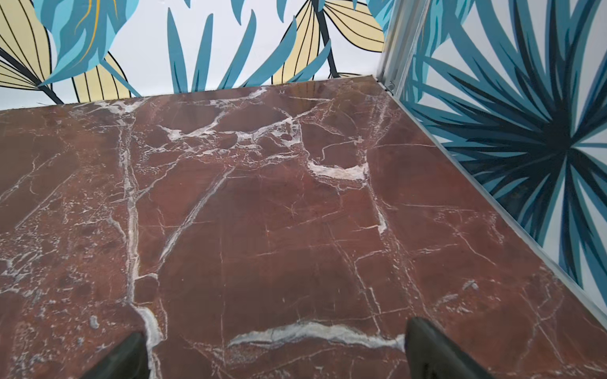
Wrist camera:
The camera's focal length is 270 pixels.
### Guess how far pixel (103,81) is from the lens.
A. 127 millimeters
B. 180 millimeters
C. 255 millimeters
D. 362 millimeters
D

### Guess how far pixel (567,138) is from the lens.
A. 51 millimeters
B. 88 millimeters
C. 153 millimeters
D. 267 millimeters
D

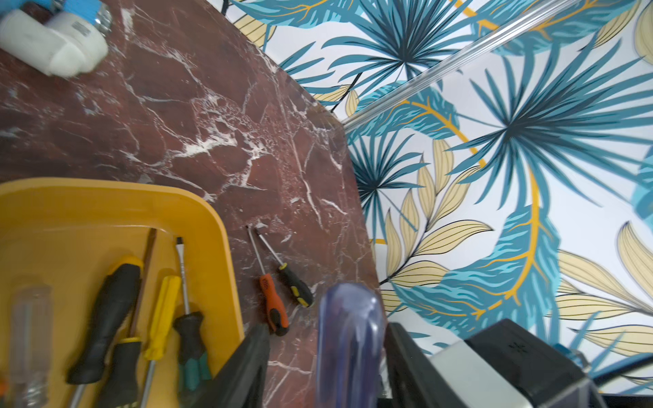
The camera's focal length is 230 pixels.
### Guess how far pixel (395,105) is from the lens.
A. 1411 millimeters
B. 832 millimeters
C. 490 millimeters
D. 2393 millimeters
B

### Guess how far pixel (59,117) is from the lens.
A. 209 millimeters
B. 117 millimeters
A

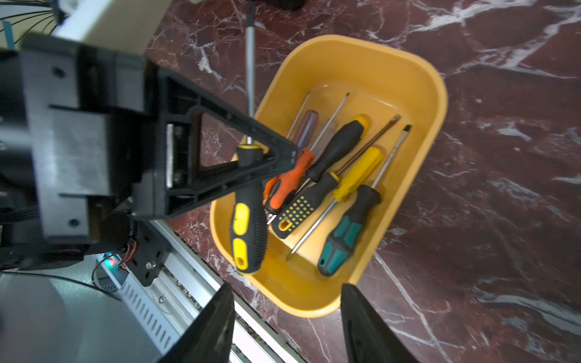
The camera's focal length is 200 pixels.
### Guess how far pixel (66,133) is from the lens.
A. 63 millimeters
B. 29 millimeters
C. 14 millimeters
A

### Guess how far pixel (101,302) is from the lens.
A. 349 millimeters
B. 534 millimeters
A

